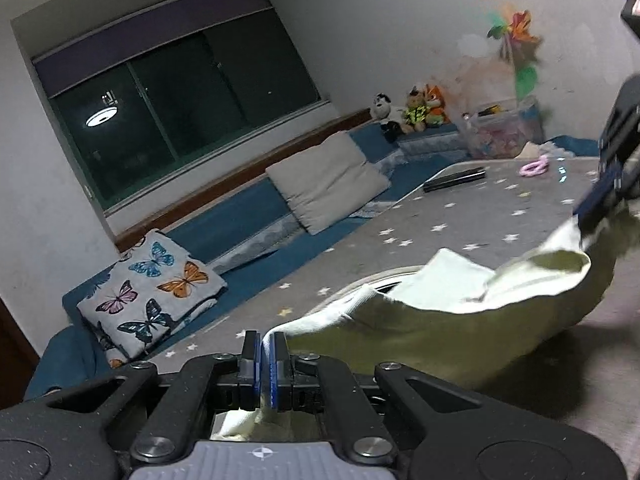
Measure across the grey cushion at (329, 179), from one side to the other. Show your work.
Physical size: about 46.5 cm
Edge pixels: (309, 148), (352, 213)
Apparent size = sqrt((352 - 309)^2 + (213 - 148)^2) = 78 px
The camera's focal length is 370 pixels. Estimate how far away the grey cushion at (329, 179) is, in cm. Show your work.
Distance = focal length * physical size / apparent size = 370 * 46.5 / 78 = 220.6 cm
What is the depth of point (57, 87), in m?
2.381
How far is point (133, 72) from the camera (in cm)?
259.7
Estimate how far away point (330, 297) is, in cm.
61.4
